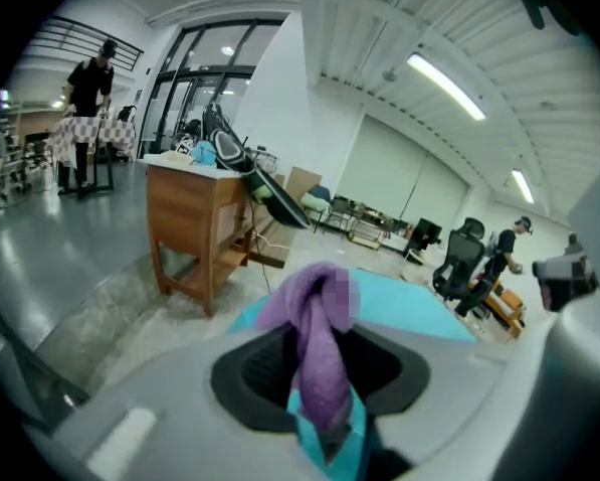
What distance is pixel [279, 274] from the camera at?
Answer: 52.6 inches
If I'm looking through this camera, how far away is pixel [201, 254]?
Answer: 23.7 inches
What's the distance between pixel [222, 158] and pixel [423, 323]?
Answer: 34.8 inches
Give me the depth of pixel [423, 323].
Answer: 10.1 inches
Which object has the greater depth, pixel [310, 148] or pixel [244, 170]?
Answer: pixel [310, 148]
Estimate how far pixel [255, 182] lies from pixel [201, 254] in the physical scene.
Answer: 15.7 inches
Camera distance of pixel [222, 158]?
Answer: 22.8 inches
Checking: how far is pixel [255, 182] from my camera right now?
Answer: 26.5 inches
